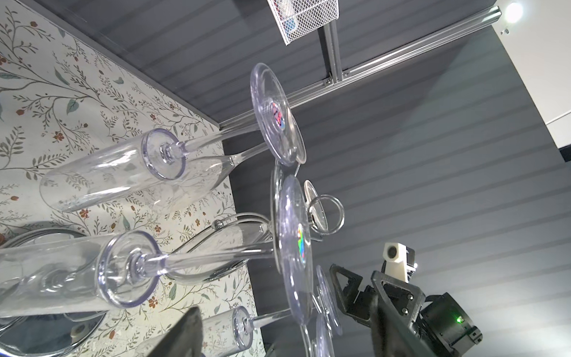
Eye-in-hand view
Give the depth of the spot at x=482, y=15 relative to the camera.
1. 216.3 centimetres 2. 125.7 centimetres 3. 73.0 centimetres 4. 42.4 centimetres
3
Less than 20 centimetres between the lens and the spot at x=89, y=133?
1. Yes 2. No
2
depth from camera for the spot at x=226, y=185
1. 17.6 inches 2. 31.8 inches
2
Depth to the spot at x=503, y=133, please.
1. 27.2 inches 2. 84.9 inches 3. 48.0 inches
1
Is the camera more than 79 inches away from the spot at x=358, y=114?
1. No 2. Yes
1
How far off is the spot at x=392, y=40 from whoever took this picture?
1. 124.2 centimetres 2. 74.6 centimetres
2
